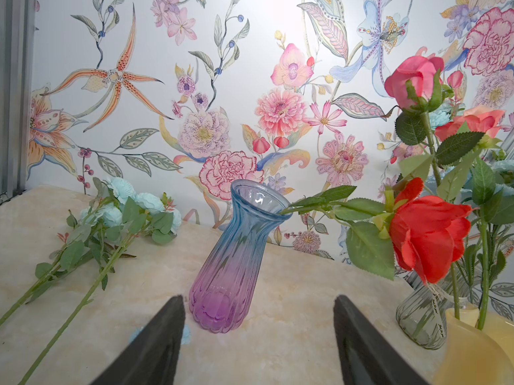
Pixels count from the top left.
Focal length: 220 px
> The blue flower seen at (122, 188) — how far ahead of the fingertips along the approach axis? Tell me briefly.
31.3 cm in the pointing direction.
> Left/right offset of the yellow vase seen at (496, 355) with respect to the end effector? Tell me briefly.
For the yellow vase seen at (496, 355): 21.3 cm right.
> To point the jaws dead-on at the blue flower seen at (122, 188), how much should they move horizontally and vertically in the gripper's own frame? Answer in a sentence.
To line the gripper up with the blue flower seen at (122, 188) in its own frame, it should move 26.1 cm left and 11.3 cm down.
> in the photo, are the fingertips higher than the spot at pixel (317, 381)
Yes.
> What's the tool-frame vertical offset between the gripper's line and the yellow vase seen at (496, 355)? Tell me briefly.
Around 13.2 cm down, I think.
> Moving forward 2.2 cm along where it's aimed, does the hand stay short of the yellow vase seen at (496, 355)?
Yes
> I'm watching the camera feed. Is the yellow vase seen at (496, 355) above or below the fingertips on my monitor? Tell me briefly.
In the image, the yellow vase seen at (496, 355) is below the fingertips.
